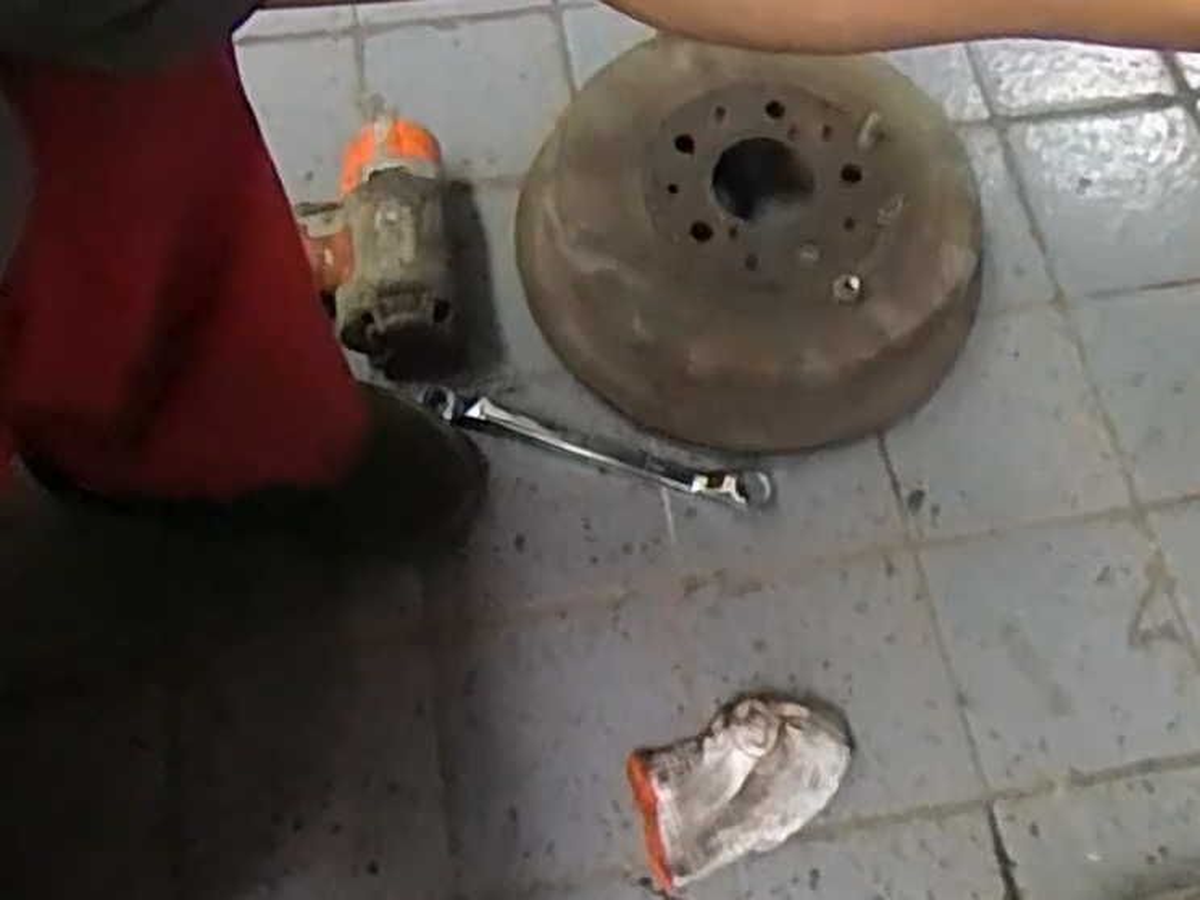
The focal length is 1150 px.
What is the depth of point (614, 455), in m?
0.73
